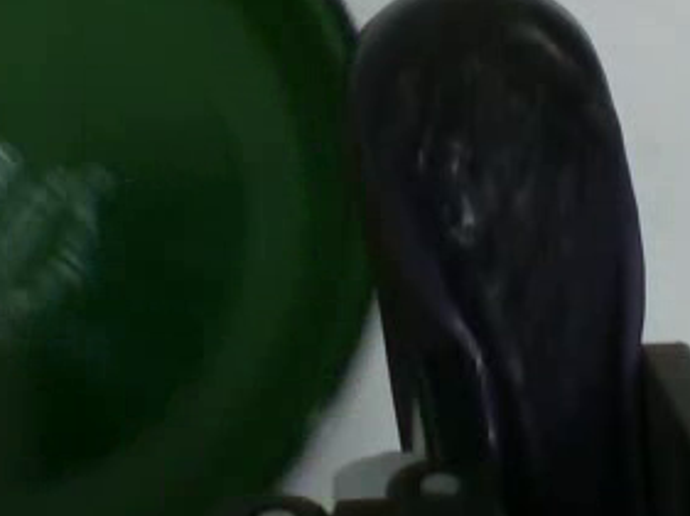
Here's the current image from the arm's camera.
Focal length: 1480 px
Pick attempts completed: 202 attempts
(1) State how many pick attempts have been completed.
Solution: 202 attempts have been completed.
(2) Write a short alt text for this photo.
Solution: A dark, glossy eggplant-like object beside a round green dish on a pale surface.
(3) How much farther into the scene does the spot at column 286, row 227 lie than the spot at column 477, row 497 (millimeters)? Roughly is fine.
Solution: Around 228 millimetres, I think.
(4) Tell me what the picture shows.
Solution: A dim, slightly blurry close-up shows a shiny dark purple object that looks like an eggplant next to a round green plate or bowl, with dark gripper parts along the bottom edge.
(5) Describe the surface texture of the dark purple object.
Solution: It is smooth and glossy, with pale streaks of reflected light.
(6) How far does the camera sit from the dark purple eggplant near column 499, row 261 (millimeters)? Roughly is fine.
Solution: 184 millimetres from the camera.
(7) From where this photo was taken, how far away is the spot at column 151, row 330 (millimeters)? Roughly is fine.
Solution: About 368 millimetres from the camera.
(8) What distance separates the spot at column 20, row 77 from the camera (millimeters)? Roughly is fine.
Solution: Roughly 379 millimetres from the viewpoint.
